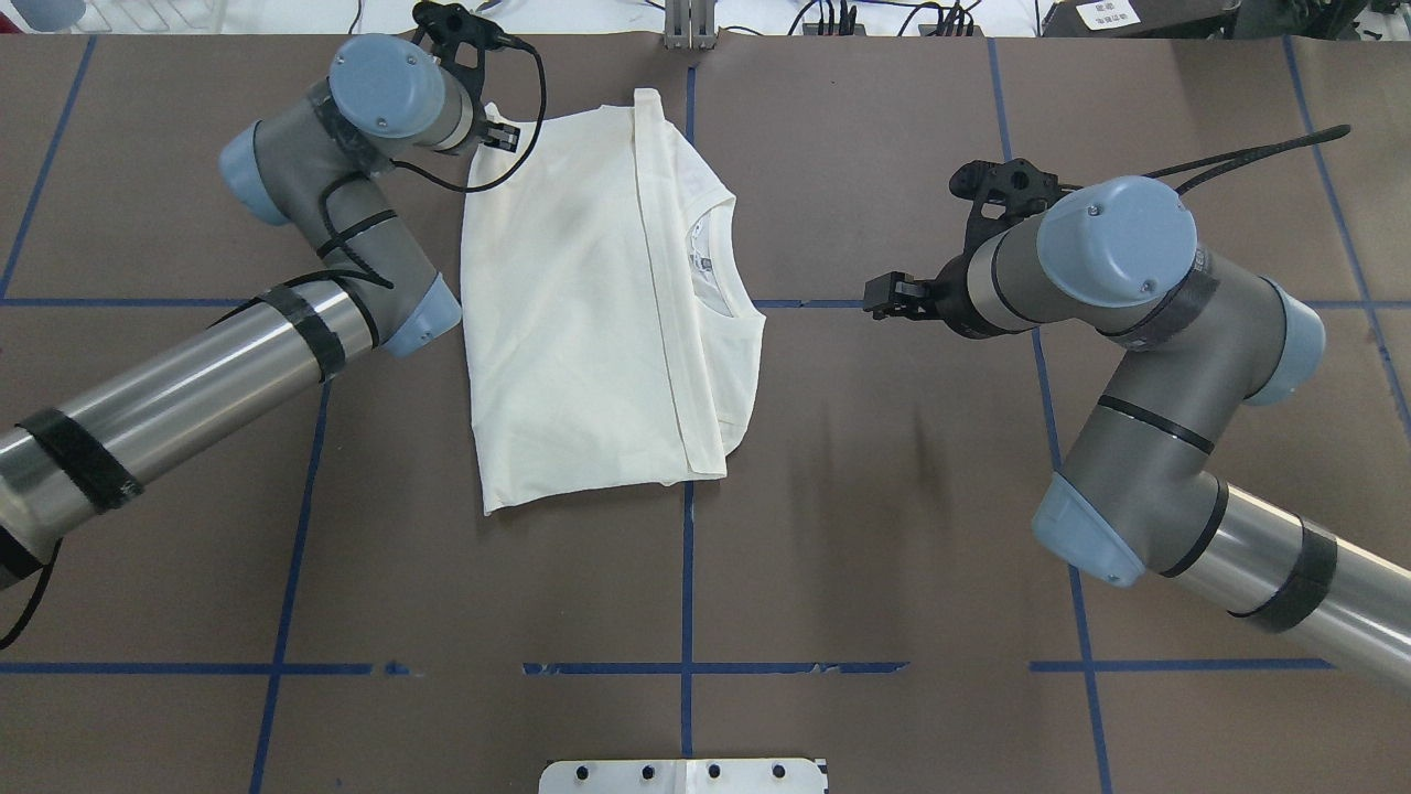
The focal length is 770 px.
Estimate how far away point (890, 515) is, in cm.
81.5
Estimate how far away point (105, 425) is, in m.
0.512
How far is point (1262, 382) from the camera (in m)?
0.490
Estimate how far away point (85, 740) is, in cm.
72.7
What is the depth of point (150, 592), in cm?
77.3
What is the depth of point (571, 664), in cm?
75.9
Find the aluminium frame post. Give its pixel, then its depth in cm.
(689, 24), 99.0 cm
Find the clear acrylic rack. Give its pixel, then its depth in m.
(111, 17), 1.160 m
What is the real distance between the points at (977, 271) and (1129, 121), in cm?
60.4
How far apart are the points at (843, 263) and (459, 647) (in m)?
0.600
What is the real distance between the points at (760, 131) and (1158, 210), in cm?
61.6
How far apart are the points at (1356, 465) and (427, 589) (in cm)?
99.7
